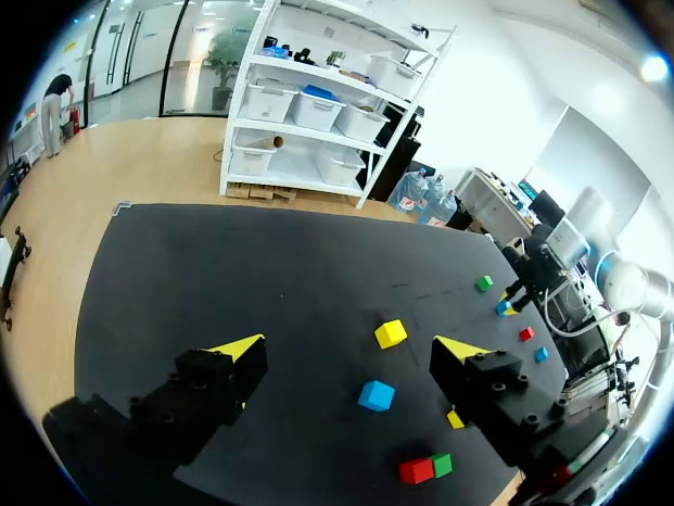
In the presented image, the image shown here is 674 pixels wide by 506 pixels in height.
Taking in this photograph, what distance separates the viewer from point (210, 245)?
12.18 inches

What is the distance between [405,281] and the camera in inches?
16.57

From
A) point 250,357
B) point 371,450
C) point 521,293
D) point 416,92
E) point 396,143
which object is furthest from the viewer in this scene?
point 396,143

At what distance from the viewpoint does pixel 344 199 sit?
1903 millimetres

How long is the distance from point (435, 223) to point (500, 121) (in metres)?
1.636

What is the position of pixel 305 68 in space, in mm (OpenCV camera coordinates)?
(-190, -1025, 962)

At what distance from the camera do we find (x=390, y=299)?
1.238 feet

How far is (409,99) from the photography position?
4.067ft

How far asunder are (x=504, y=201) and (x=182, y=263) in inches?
109.13

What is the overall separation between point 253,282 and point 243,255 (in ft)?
0.161

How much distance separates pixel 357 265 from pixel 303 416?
0.263m

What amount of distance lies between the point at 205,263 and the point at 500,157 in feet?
10.785

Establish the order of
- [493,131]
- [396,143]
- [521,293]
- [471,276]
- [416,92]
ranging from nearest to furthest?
[471,276] < [521,293] < [416,92] < [396,143] < [493,131]

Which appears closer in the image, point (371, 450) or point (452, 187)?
point (371, 450)

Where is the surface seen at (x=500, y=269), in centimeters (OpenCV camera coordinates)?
(57.2, 5.8, 65.1)

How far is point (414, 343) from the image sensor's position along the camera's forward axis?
0.330 m

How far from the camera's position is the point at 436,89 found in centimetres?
159.9

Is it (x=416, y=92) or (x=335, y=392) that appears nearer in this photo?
(x=335, y=392)

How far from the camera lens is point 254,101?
1033 millimetres

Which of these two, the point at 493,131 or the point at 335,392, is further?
the point at 493,131

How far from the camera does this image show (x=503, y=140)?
2044mm

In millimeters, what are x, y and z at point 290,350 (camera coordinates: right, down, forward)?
(-59, 119, 261)

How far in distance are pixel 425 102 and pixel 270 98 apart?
4.893 ft
